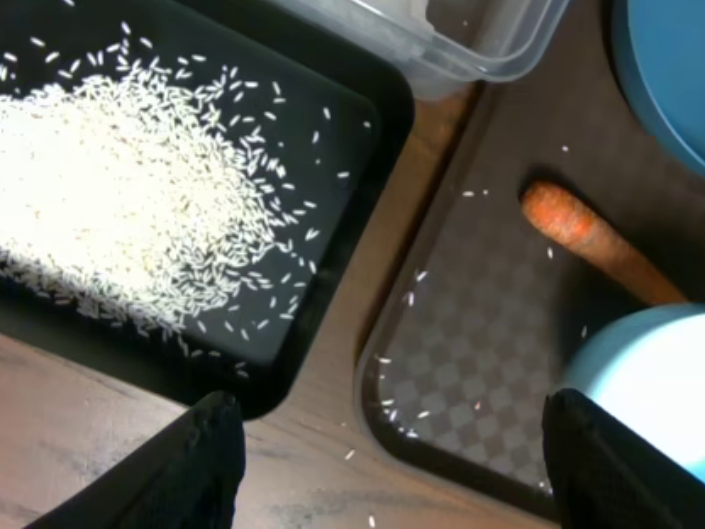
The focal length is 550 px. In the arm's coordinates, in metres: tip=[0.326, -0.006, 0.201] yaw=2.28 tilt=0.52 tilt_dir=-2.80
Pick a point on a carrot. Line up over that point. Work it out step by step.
Carrot: pixel (560, 216)
Going straight down, the gripper lands at: (309, 298)
Error right in the image ≈ 0.138 m
Error up in the image ≈ 0.047 m
Image right, in the arm's axes = (cos(yaw), sin(yaw)) = (cos(2.28), sin(2.28)) = (-0.651, 0.759)
Image up, in the arm's axes = (-sin(yaw), cos(yaw)) = (-0.759, -0.651)
Move = error right * image right + error up * image up = 0.138 * (-0.651, 0.759) + 0.047 * (-0.759, -0.651) = (-0.126, 0.074) m
Goal = tip + move = (0.326, -0.006) + (-0.126, 0.074) = (0.200, 0.068) m
Distance to move = sqrt((-0.126)^2 + 0.074^2) = 0.146 m
Already lined up (within 0.02 m)? 0.146 >= 0.02, so no
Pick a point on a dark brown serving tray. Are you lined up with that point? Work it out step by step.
Dark brown serving tray: pixel (477, 339)
Going straight down, the gripper lands at: (309, 298)
Error right in the image ≈ 0.096 m
Error up in the image ≈ -0.025 m
Image right, in the arm's axes = (cos(yaw), sin(yaw)) = (cos(2.28), sin(2.28)) = (-0.651, 0.759)
Image up, in the arm's axes = (-sin(yaw), cos(yaw)) = (-0.759, -0.651)
Move = error right * image right + error up * image up = 0.096 * (-0.651, 0.759) + (-0.025) * (-0.759, -0.651) = (-0.044, 0.089) m
Goal = tip + move = (0.326, -0.006) + (-0.044, 0.089) = (0.282, 0.083) m
Distance to move = sqrt((-0.044)^2 + 0.089^2) = 0.099 m
Lined up (within 0.02 m)? 0.099 >= 0.02, so no
